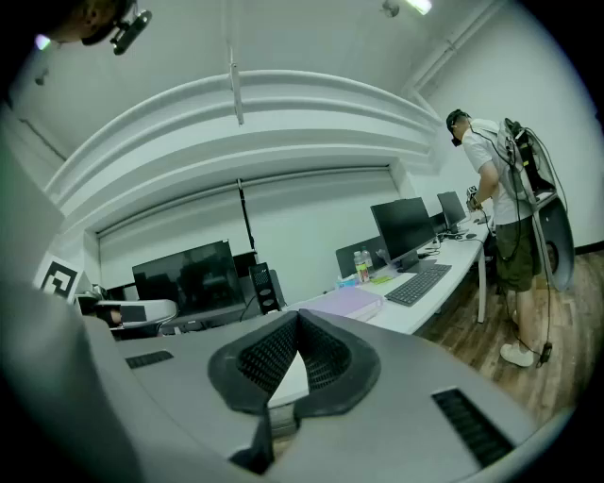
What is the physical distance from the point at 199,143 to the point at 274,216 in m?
0.813

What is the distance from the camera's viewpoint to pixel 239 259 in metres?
1.022

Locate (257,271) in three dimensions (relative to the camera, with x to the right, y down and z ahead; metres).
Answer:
(-0.204, 0.151, 0.645)

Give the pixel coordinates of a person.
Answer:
(500, 204)

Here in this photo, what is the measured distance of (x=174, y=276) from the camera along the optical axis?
55.7 cm

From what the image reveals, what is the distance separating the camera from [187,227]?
0.981 m

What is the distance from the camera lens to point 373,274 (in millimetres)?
882

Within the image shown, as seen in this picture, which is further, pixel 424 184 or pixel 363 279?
pixel 424 184

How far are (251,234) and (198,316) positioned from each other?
2.257 feet

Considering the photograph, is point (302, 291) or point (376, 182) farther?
point (376, 182)

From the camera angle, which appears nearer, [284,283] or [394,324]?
[394,324]

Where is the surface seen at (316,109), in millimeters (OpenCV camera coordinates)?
(118, -957, 834)

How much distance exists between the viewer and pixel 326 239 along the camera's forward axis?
1.218m

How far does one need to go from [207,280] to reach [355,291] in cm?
68.4

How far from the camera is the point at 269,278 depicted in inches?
25.69

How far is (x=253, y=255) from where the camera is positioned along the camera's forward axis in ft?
3.463

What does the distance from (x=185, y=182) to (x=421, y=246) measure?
170.1cm

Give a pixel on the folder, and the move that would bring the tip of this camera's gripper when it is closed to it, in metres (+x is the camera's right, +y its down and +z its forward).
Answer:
(341,303), offset (0.161, 0.190, 0.395)

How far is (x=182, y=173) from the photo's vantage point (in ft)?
2.741
